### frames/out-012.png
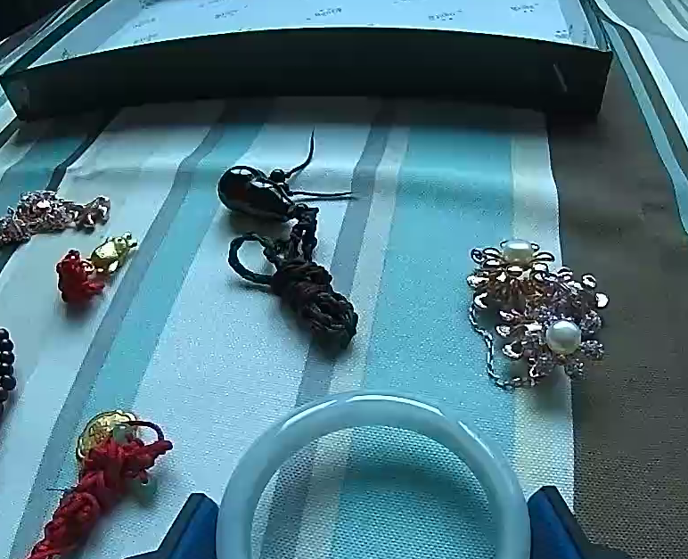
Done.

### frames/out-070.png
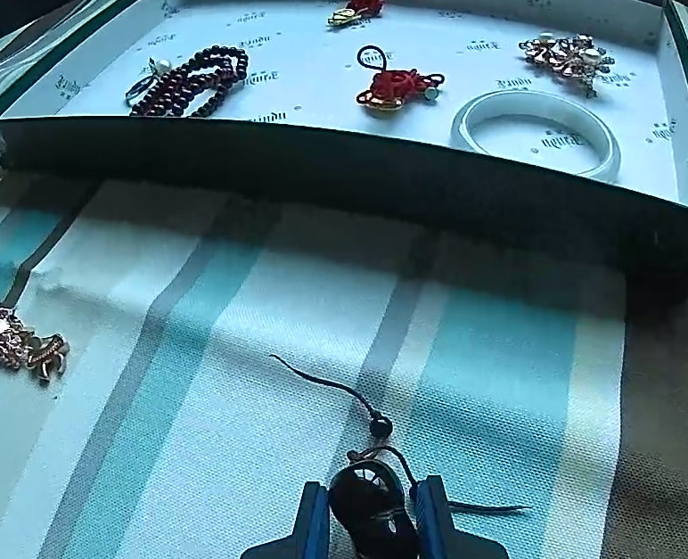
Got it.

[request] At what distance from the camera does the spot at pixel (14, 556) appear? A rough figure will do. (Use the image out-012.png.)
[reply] 12 centimetres
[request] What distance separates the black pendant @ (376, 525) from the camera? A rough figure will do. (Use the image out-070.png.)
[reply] 11 centimetres
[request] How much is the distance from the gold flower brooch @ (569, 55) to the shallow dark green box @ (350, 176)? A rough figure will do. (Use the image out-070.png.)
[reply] 15 centimetres
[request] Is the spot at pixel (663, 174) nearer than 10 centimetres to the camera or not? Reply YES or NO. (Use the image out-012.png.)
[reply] NO
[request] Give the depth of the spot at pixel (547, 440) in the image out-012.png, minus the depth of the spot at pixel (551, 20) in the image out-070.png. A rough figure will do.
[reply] -16 centimetres
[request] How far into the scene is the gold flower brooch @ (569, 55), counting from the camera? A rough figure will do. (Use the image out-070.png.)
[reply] 24 centimetres
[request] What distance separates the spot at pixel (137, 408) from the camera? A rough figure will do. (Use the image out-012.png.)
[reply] 15 centimetres
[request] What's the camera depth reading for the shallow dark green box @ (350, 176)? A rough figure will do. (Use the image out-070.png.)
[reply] 18 centimetres
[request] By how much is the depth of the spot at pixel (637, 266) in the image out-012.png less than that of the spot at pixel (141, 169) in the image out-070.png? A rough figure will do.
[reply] 6 centimetres
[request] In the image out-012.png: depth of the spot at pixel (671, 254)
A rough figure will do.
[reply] 16 centimetres
